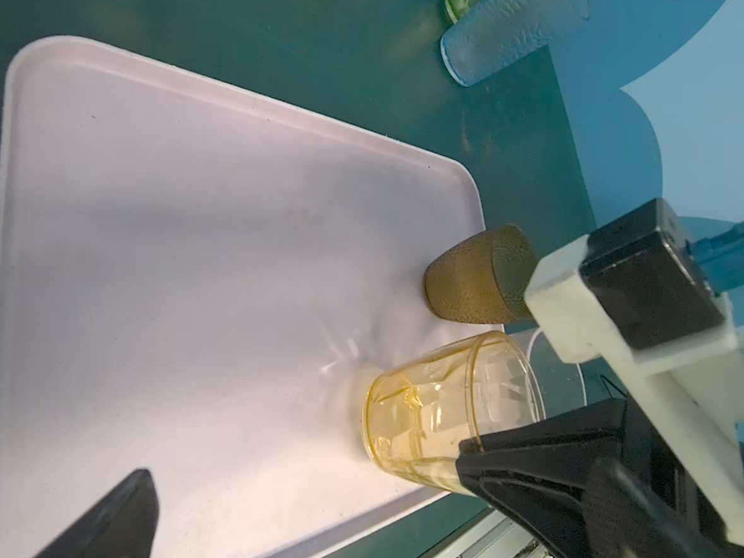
The approach depth from the fingertips to the tray at pixel column 164, row 247 is about 5.7 inches.
Compared with the fingertips, the tray at pixel column 164, row 247 sits off to the side by 4.3 inches left.
